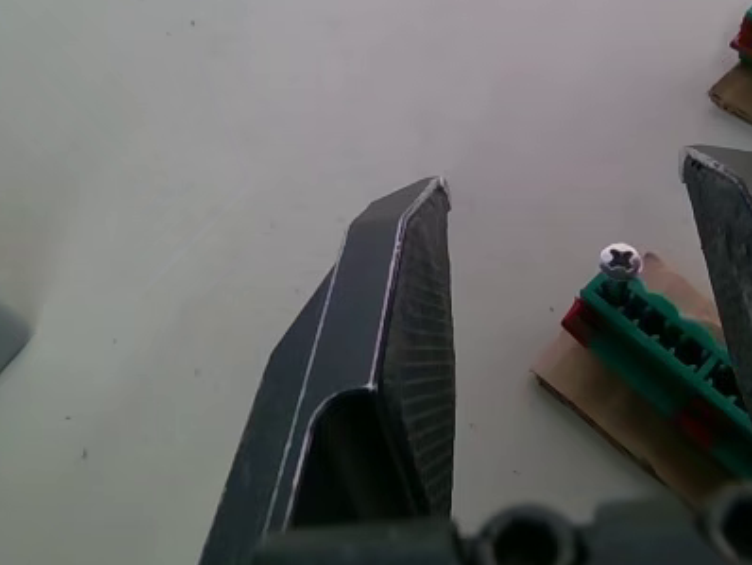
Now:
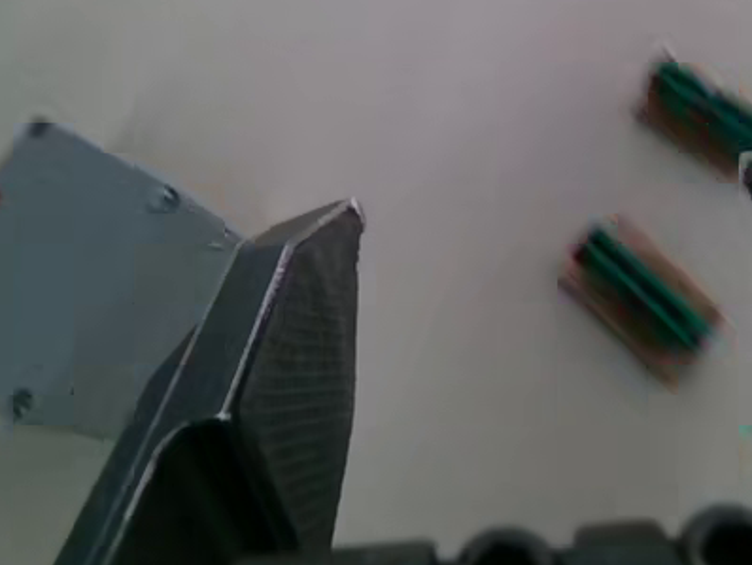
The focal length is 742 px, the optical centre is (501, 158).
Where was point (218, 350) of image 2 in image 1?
on the gripper
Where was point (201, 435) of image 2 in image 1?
on the gripper
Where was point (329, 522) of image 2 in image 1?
on the gripper
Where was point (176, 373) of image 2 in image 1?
on the gripper
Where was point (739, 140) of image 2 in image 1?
out of view
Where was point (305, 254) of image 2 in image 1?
on the gripper
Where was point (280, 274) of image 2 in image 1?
on the gripper
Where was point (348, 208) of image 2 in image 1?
on the gripper
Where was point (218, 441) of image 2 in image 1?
on the gripper
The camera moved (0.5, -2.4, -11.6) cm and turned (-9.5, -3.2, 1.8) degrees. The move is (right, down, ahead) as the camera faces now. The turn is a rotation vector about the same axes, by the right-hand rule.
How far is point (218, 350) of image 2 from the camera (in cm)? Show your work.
Match in image 1: it moves with the camera, so can't triangulate
Depth ≈ 6.6 cm
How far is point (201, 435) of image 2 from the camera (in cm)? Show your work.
Match in image 1: it moves with the camera, so can't triangulate
Depth ≈ 6.1 cm
